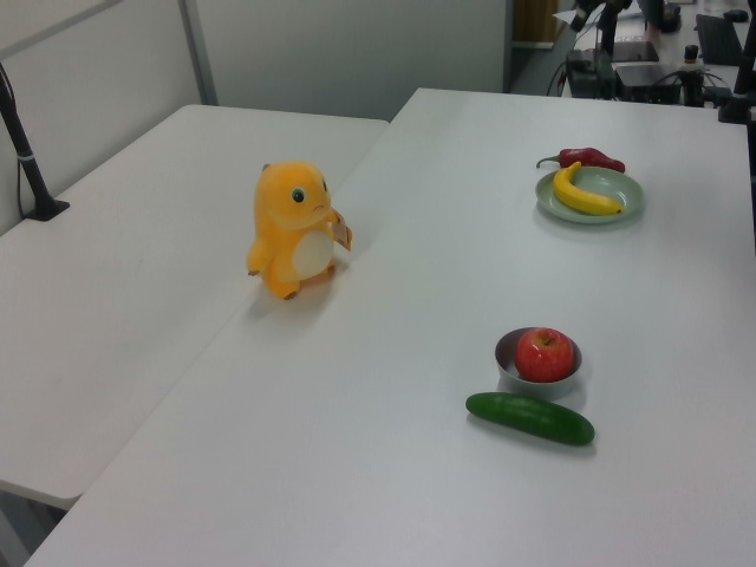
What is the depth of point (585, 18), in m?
1.226
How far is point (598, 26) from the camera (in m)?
1.309
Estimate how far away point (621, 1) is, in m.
1.250
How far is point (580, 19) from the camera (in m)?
1.225
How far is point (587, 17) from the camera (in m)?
1.222
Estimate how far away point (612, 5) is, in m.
1.282
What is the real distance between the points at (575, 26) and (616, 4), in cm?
11.2
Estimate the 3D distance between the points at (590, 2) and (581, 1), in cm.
1.5
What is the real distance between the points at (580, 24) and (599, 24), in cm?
9.7
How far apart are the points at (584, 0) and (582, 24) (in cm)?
4.4
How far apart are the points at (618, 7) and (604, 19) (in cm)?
3.4
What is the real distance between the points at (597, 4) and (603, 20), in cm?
9.9
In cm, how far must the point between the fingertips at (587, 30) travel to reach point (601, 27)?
4.4
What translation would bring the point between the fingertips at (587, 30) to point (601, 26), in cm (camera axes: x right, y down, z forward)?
3.3, -1.5, 2.6
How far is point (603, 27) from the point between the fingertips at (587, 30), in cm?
4.5
